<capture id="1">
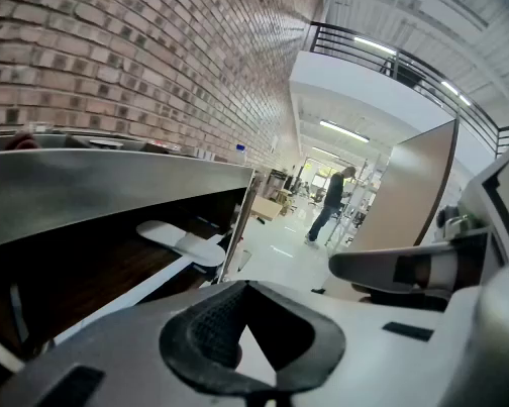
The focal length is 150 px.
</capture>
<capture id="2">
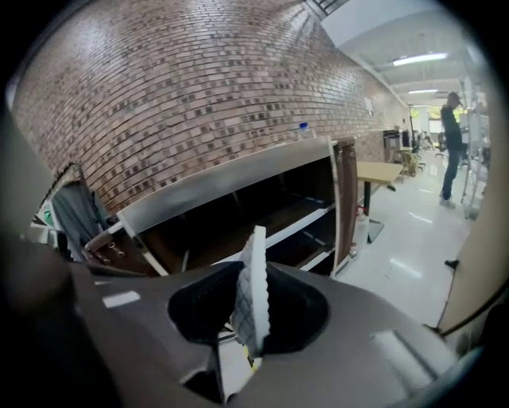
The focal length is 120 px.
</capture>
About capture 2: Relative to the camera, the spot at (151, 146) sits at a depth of 1.9ft.
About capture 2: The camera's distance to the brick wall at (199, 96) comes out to 1.9ft.
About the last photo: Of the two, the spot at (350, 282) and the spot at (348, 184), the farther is the spot at (350, 282).
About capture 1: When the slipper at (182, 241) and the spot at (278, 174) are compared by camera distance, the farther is the spot at (278, 174).
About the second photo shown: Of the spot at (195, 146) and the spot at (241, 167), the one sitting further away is the spot at (195, 146).
